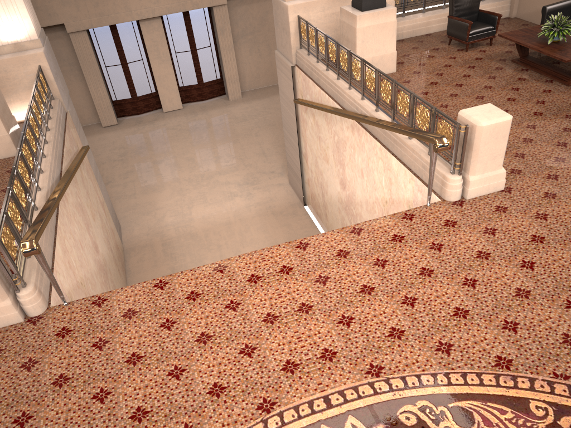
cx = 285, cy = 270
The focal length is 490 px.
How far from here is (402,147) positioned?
226 inches

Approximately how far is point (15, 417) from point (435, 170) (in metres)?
4.44

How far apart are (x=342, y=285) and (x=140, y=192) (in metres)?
8.77

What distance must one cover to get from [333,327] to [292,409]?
2.64 ft

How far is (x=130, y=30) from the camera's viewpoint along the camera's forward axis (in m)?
14.1

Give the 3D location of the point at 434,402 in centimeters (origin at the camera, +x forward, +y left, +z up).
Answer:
(335, -101, -90)

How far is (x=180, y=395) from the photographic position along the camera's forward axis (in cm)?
359

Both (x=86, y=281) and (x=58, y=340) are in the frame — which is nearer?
(x=58, y=340)

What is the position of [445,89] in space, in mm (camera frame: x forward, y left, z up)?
(7292, -2371, 2687)

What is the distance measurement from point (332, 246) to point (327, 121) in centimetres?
386

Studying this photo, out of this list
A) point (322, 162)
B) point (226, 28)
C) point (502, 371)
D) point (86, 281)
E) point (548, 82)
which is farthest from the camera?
point (226, 28)

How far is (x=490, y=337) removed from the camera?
3.71 m

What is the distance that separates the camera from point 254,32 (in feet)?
49.9

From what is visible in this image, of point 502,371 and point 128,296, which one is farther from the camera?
point 128,296

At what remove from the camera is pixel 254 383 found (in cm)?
361

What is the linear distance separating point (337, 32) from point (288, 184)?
3644 mm

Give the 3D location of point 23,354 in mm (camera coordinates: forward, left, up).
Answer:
(4067, 2167, -694)

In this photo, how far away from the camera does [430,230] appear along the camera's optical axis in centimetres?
477

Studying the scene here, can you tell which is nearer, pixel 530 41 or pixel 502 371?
pixel 502 371

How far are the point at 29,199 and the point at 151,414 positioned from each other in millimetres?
3010

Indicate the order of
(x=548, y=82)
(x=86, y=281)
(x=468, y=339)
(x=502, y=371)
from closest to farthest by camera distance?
(x=502, y=371) → (x=468, y=339) → (x=86, y=281) → (x=548, y=82)

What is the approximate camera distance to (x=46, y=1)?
12635mm

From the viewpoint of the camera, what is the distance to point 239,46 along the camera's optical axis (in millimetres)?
15327
